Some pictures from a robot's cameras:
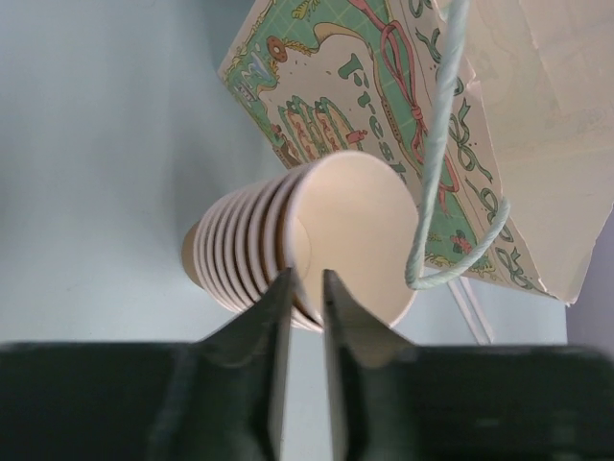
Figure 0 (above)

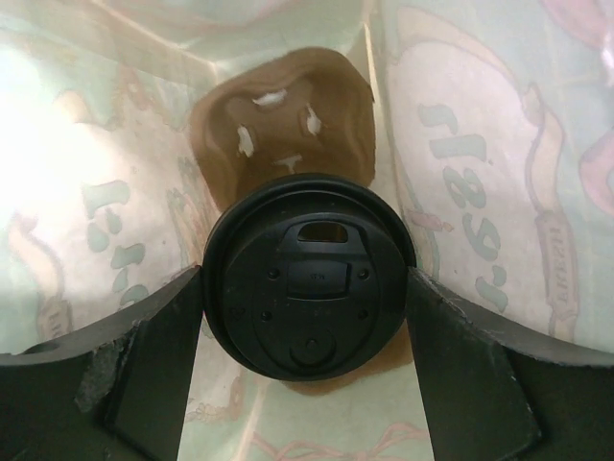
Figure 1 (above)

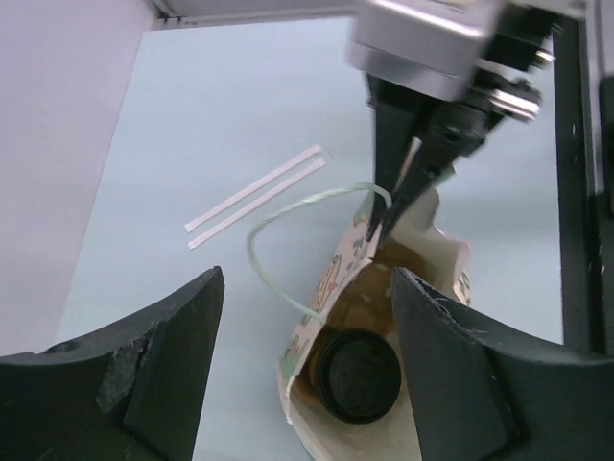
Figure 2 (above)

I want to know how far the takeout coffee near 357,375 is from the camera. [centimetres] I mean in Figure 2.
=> 35.2
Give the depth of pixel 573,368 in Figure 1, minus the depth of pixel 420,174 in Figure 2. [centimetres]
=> -15.6
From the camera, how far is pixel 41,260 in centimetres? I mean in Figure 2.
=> 53.7
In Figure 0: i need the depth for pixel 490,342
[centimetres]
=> 55.6
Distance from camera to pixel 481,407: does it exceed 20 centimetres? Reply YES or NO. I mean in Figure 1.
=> NO.
